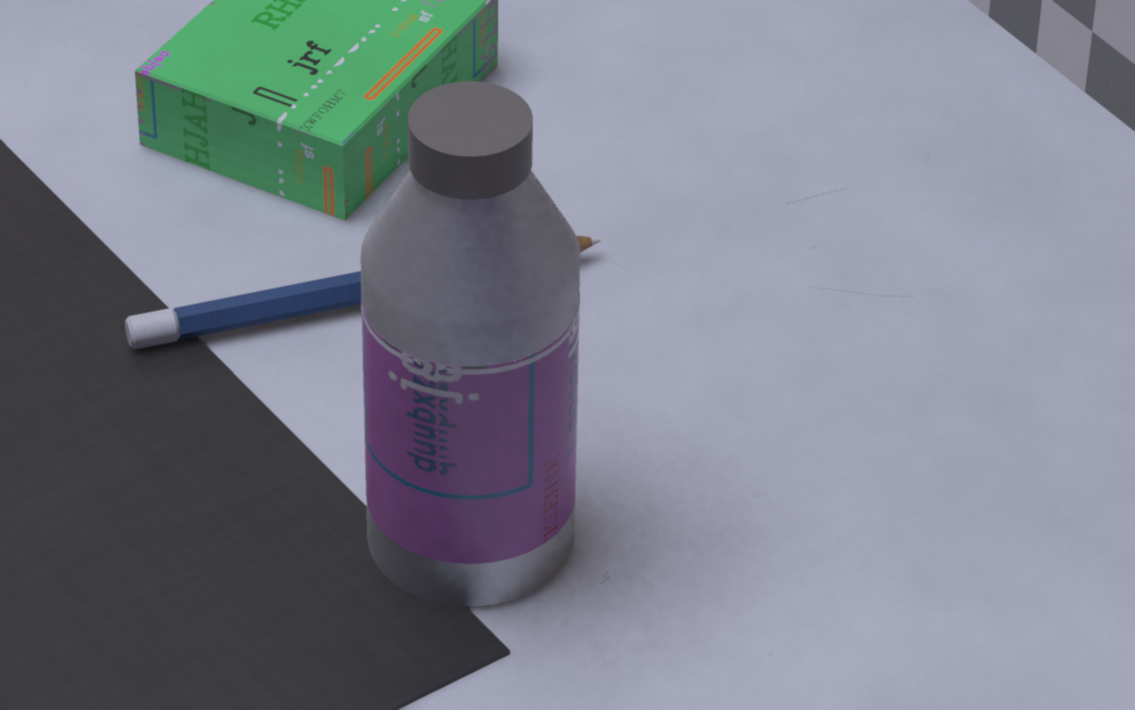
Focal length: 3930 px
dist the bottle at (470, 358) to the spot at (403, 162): 20.8 cm.
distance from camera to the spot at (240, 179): 114.2 cm.
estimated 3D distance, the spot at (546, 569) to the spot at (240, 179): 19.1 cm.
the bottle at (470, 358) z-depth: 95.4 cm.
